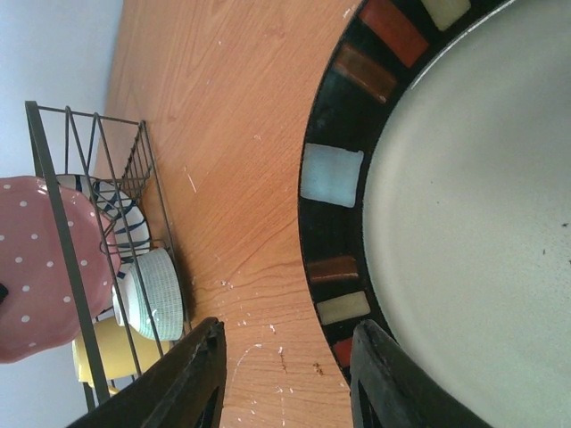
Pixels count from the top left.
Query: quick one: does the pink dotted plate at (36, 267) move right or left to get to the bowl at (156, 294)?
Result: right
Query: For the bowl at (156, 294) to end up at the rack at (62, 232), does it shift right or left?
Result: left
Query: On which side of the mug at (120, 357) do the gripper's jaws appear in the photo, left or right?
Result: right
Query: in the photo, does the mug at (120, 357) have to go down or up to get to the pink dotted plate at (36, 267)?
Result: up
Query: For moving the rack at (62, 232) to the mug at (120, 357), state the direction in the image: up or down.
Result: down
